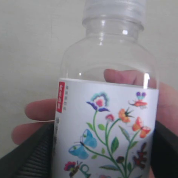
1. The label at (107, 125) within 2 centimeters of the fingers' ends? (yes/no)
no
